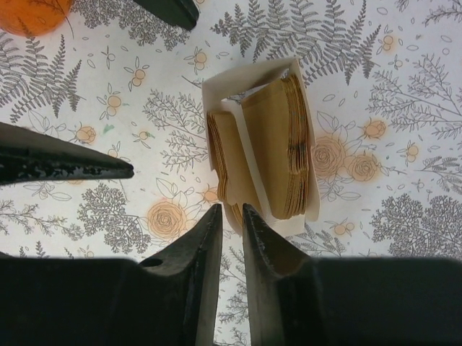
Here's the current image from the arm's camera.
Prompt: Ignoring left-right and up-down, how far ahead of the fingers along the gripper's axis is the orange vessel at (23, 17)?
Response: 0.204 m

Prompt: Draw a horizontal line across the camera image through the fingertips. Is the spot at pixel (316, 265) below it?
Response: yes

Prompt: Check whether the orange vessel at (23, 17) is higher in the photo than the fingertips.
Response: yes

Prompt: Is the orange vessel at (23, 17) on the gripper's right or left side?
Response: left

